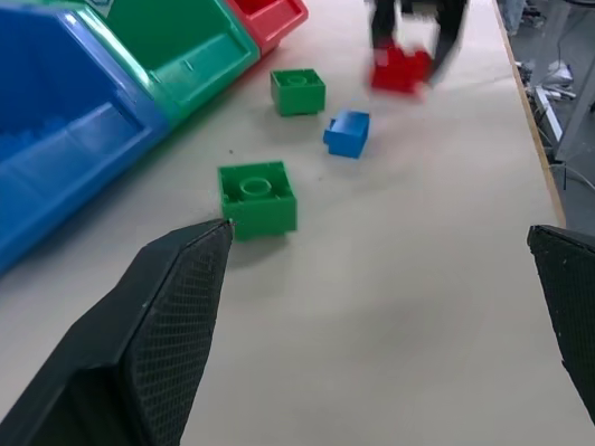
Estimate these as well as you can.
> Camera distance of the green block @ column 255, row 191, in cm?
20.6
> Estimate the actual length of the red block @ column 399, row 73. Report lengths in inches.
1.5
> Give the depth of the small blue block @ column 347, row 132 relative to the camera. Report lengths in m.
0.262
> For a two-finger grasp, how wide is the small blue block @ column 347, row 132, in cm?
2.6
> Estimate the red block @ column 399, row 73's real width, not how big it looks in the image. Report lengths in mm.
27
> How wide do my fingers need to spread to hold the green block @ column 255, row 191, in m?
0.030
